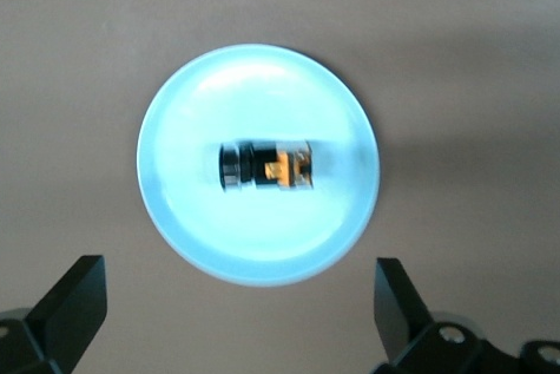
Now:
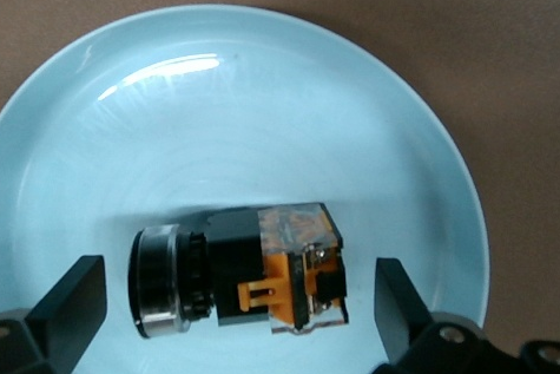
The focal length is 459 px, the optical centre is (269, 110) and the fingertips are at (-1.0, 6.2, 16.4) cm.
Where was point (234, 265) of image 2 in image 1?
[263, 158]
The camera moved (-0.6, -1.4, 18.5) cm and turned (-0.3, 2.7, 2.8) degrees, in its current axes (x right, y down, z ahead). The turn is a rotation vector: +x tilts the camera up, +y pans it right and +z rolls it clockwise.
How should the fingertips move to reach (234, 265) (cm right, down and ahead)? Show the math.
Same point in image 1: (263, 158)
Lens distortion: small
Corrected for the turn = (263, 158) rotated by (0.3, -2.7, -2.8) degrees = (244, 156)
Parallax in y = 156 - 265 = -109 px
Pixels from centre = 156 - 110 = 46 px
Depth = (focal length · move down - pixels from centre · move ahead) / parallax = (459 · (-1.4) - 46 · 18.5) / (-109) = (-642.6 - 851) / (-109) = -1493.6 / (-109) = 13.7 cm
Right of the camera = (x - centre x) · depth / focal length = (234 - 269) · 13.7 / 459 = -1.0 cm
Down from the camera = (y - centre y) · depth / focal length = (265 - 110) · 13.7 / 459 = 4.6 cm
From the fingertips = (right, down, depth) - fingertips = (-1.0, 4.6, 13.7) - (-1.0, 6.2, 16.4) = (0.0, -1.6, -2.7) cm
If I closed now, would that point be between the fingertips? maybe
